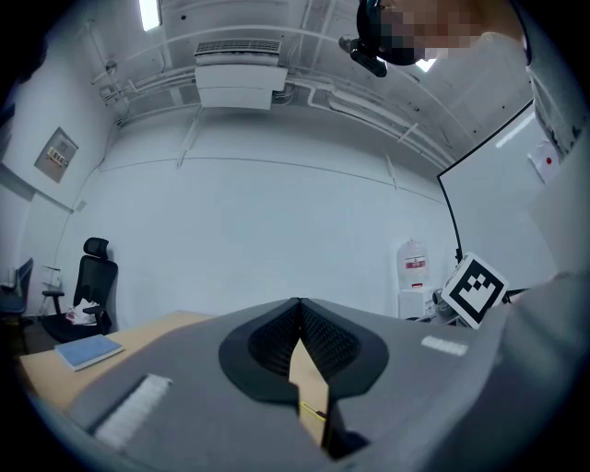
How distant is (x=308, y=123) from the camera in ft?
5.092

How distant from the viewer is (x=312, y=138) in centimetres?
146.4

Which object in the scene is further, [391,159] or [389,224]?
[391,159]

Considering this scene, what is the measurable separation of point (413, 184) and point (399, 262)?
4.584 ft

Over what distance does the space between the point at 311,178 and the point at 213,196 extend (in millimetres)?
893

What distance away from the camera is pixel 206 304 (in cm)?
81.1

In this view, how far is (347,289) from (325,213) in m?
0.679

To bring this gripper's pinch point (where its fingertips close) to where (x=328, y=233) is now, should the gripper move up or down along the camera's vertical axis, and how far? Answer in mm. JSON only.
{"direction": "up", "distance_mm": 48}

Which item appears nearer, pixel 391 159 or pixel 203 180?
pixel 203 180

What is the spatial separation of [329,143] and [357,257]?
1.369 m

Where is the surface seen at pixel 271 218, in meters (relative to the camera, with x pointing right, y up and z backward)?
(-0.197, 0.119, -1.087)

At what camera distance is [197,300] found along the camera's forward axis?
0.800m

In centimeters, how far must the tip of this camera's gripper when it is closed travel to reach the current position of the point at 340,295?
108.9

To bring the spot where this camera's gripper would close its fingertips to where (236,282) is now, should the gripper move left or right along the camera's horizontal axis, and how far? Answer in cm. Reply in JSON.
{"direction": "left", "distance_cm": 42.9}

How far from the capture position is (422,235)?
4.834ft

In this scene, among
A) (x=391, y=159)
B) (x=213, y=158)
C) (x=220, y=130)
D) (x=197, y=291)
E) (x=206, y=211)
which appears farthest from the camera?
(x=391, y=159)

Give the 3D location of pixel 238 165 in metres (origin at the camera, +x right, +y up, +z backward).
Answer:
(-0.534, 0.624, -1.154)

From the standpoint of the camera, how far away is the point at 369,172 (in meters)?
1.513

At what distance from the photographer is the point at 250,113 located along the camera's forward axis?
1.401 m

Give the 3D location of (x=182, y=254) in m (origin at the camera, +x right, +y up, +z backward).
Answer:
(-0.839, -0.163, -0.857)

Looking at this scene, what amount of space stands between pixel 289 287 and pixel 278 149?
130.6 centimetres

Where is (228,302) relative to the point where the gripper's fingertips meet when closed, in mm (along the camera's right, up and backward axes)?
(-481, -434, -741)

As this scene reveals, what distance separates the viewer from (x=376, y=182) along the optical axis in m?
1.499

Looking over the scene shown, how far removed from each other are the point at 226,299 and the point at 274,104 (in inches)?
90.56

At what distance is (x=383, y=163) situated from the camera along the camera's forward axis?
5.453 ft

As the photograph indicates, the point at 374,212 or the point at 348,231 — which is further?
the point at 374,212

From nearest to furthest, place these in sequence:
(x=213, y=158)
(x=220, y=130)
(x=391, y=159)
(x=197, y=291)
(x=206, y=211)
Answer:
1. (x=197, y=291)
2. (x=206, y=211)
3. (x=213, y=158)
4. (x=220, y=130)
5. (x=391, y=159)
